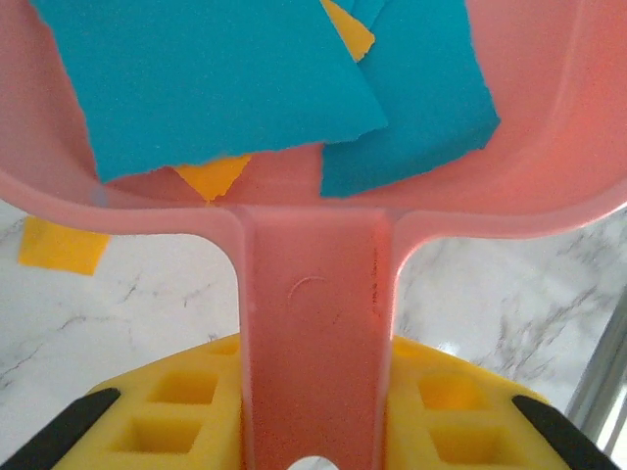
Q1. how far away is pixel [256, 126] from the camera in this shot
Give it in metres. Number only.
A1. 0.09

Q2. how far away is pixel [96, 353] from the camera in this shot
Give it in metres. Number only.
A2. 0.26

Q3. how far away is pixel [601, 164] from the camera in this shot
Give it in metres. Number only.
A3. 0.07

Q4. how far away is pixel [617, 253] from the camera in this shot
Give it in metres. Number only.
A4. 0.42

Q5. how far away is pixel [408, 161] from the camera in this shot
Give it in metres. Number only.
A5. 0.09

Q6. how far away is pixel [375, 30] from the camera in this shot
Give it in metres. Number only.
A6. 0.09

